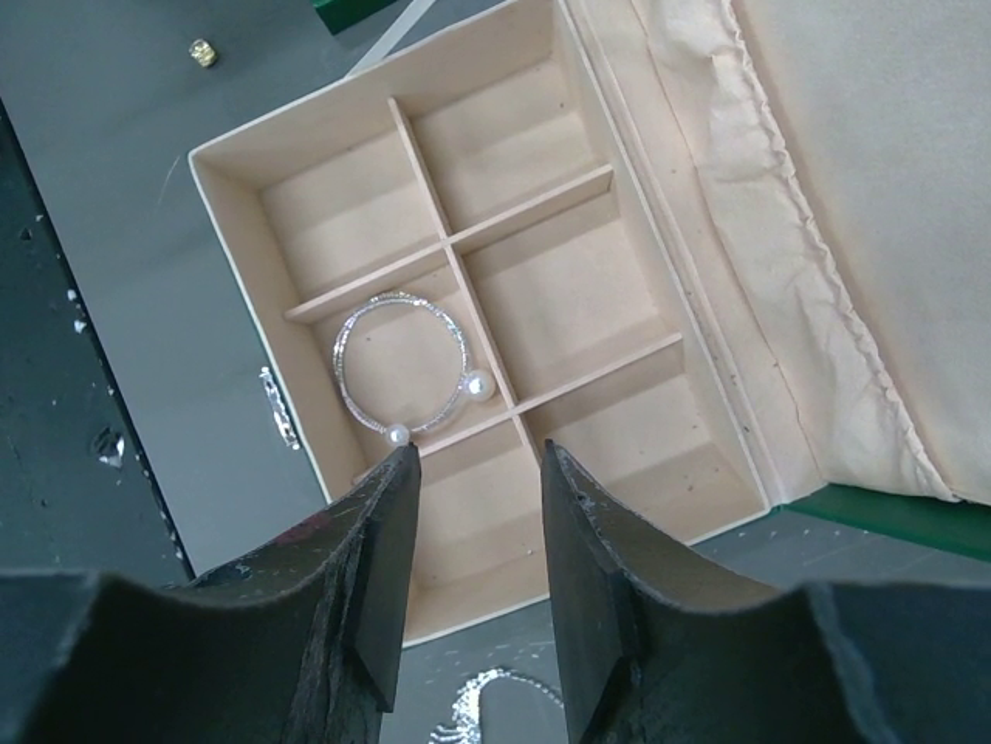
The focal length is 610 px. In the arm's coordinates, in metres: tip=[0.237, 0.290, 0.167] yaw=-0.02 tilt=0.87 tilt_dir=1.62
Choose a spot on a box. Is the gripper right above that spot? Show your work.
Box: pixel (462, 177)
Spot straight below the gripper: (502, 421)
Gap right in the image ≈ -0.022 m
Gap up in the image ≈ 0.117 m
Image right, in the arm's axes = (cos(yaw), sin(yaw)) = (cos(-0.02), sin(-0.02)) = (1.000, -0.020)
Image up, in the arm's axes = (-sin(yaw), cos(yaw)) = (0.020, 1.000)
Move = gap right × image right + gap up × image up = -0.022 × (1.000, -0.020) + 0.117 × (0.020, 1.000) = (-0.020, 0.117) m
New position = tip + move = (0.237, 0.290) + (-0.020, 0.117) = (0.217, 0.407) m
Length of the move = √((-0.020)² + 0.117²) = 0.119 m
Lined up (within 0.02 m)? 0.119 ≥ 0.02, so no
